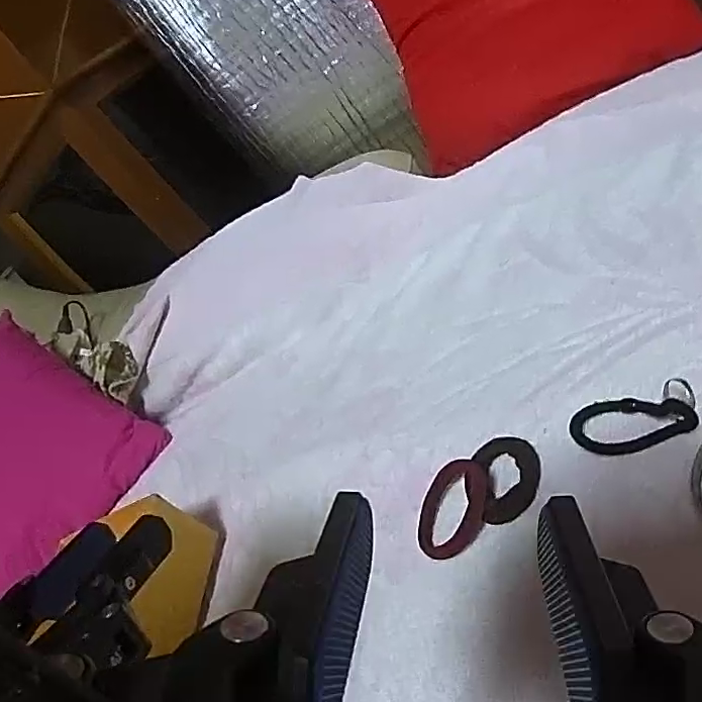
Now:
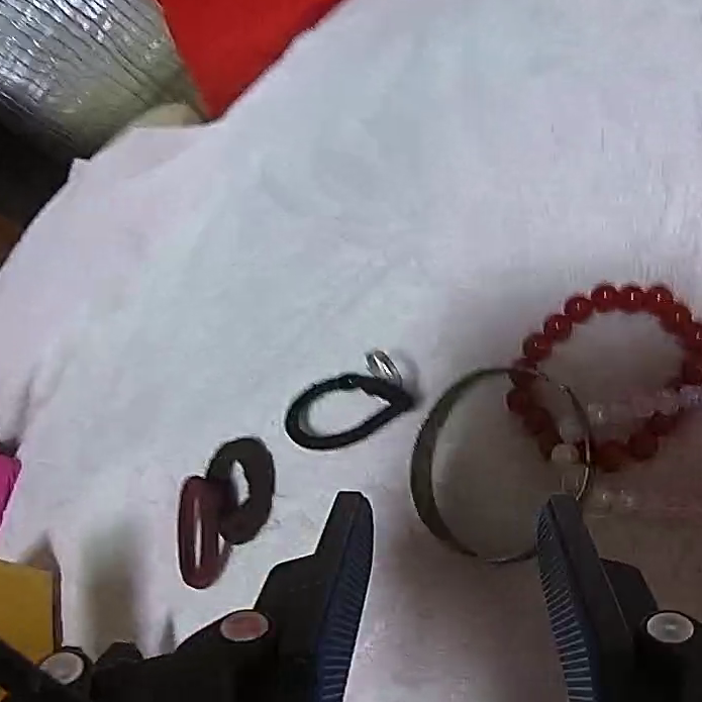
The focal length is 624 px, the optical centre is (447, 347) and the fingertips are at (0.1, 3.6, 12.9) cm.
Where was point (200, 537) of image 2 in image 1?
[463, 513]
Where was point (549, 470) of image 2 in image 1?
out of view
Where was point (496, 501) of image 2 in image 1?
out of view
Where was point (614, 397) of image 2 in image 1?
out of view
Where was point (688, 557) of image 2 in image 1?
out of view
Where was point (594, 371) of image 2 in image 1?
out of view
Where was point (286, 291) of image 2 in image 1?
[554, 330]
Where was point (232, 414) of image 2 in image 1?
[496, 419]
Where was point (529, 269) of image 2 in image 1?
out of view
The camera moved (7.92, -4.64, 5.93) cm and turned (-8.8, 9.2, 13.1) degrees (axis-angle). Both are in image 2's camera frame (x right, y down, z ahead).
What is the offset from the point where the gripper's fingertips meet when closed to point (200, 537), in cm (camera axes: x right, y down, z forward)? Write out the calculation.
Same point in image 1: (463, 513)
Lens distortion: too large to triangulate
Estimated depth ≈ 26.4 cm
Right of the camera ≈ -11.5 cm
Down from the camera ≈ 8.8 cm
From the fingertips = (right, down, depth) - fingertips = (-11.5, 8.8, 26.4) - (0.1, 3.6, 12.9) = (-11.6, 5.2, 13.5) cm
Is that point where the fingertips would close? no
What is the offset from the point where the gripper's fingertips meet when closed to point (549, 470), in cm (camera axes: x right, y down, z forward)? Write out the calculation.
Same point in image 1: out of view, so can't triangulate
Estimated depth ≈ 18.5 cm
Right of the camera = (x - centre x) × depth / focal length = (549 - 447) × 18.5 / 624 = 3.0 cm
Down from the camera = (y - centre y) × depth / focal length = (470 - 347) × 18.5 / 624 = 3.6 cm
From the fingertips = (right, down, depth) - fingertips = (3.0, 3.6, 18.5) - (0.1, 3.6, 12.9) = (2.9, 0.0, 5.6) cm
Is that point where the fingertips would close? no
